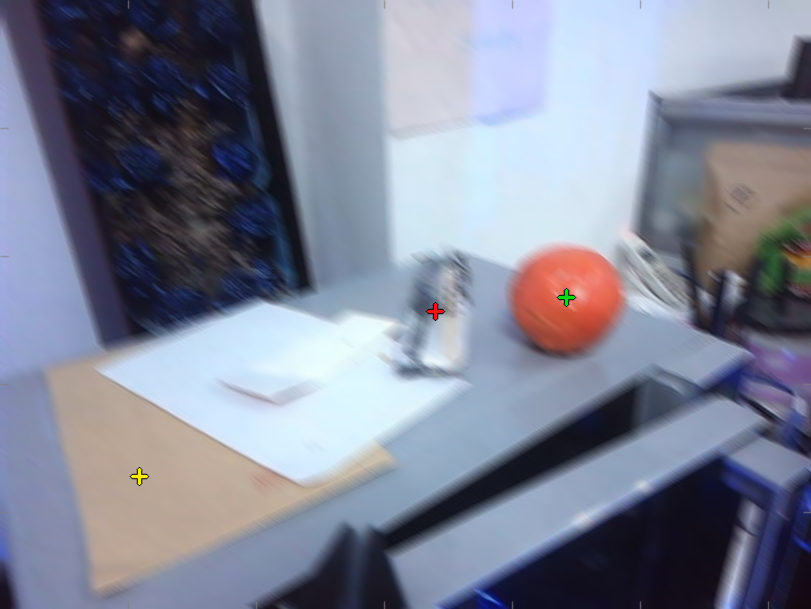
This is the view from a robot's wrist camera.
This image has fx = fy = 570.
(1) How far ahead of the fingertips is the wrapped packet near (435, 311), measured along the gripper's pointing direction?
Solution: 33.2 centimetres
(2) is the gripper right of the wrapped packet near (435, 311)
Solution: no
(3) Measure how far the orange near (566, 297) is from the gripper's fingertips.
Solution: 30.0 centimetres
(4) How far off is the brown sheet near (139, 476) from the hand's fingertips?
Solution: 24.6 centimetres
